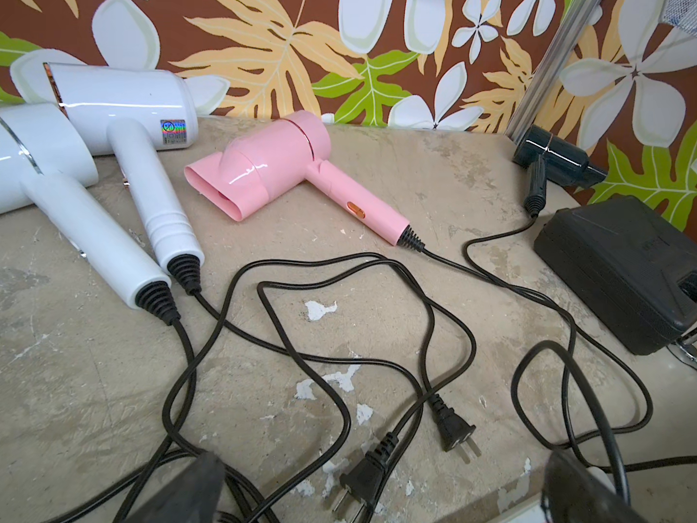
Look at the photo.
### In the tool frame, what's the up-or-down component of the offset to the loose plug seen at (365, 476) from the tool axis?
11.5 cm down

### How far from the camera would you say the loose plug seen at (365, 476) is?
around 21.7 cm

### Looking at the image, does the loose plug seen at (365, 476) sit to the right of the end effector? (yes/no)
no

